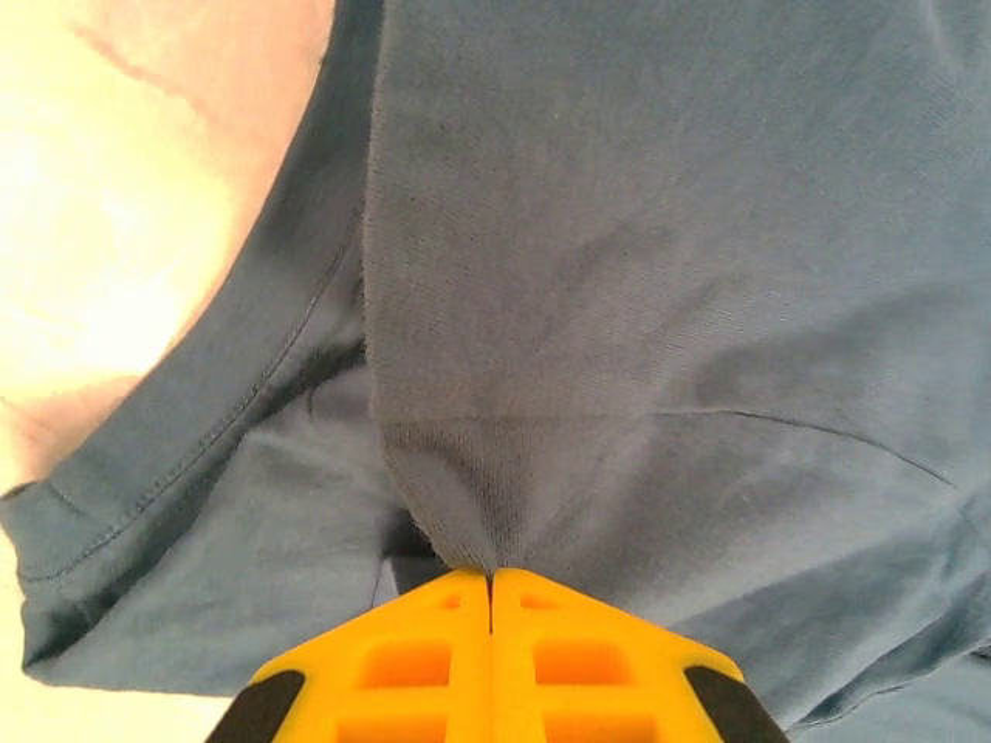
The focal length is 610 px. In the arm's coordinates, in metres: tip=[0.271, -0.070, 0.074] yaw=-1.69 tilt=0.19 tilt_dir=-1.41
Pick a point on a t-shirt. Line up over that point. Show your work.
T-shirt: at (652, 254)
Going straight down, the gripper lands at: (463, 494)
Error right in the image: about 0.046 m
Error up in the image: about 0.041 m
Image right, in the arm's axes = (cos(yaw), sin(yaw)) = (cos(-1.69), sin(-1.69)) = (-0.119, -0.993)
Image up, in the arm's axes = (-sin(yaw), cos(yaw)) = (0.993, -0.119)
Move = error right * image right + error up * image up = 0.046 * (-0.119, -0.993) + 0.041 * (0.993, -0.119) = (0.035, -0.051) m
Goal = tip + move = (0.271, -0.070) + (0.035, -0.051) = (0.306, -0.121) m
Length of the move = sqrt(0.035^2 + (-0.051)^2) = 0.062 m
Lined up before moving (within 0.02 m)? 0.062 >= 0.02, so no
